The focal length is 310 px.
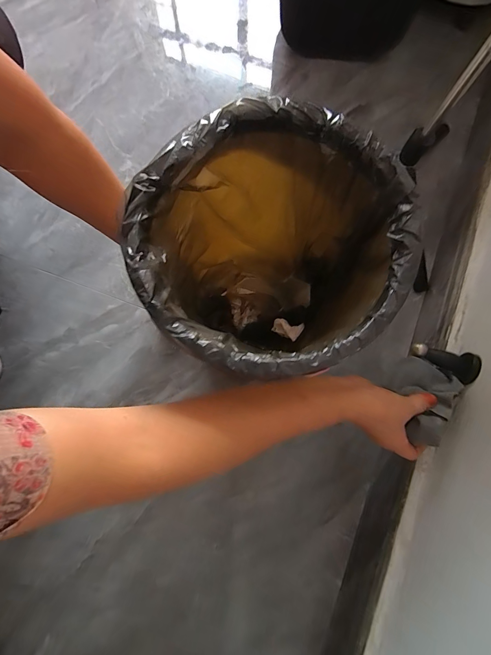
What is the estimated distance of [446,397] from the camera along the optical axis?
0.374 meters

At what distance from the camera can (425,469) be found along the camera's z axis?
1.366 ft

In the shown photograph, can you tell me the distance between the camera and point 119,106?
63.5 cm

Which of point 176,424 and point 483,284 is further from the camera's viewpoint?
point 483,284

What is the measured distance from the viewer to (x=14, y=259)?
1.908ft

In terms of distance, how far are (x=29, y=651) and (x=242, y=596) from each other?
0.329 metres

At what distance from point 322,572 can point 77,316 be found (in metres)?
0.594

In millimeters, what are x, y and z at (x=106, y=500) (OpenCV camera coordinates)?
(-111, 138, 245)

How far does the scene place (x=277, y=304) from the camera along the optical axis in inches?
19.80

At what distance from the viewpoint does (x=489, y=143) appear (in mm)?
561

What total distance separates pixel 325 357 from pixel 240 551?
42.1 cm

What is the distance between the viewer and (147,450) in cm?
25.8

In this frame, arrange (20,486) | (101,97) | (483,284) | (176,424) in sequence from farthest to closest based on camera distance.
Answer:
1. (101,97)
2. (483,284)
3. (176,424)
4. (20,486)

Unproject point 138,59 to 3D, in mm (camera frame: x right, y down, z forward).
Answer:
(-229, -574, 657)

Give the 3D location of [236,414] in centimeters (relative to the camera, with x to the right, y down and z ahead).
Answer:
(-0.9, 8.4, 29.5)

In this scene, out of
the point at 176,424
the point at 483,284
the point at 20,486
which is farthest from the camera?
the point at 483,284

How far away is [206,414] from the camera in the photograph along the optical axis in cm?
29.2

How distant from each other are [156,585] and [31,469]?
439 millimetres

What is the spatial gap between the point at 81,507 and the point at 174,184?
288 millimetres

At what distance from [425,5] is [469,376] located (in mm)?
810

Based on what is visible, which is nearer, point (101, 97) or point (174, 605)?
point (174, 605)

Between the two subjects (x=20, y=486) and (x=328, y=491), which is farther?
(x=328, y=491)

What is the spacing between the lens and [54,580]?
19.34 inches
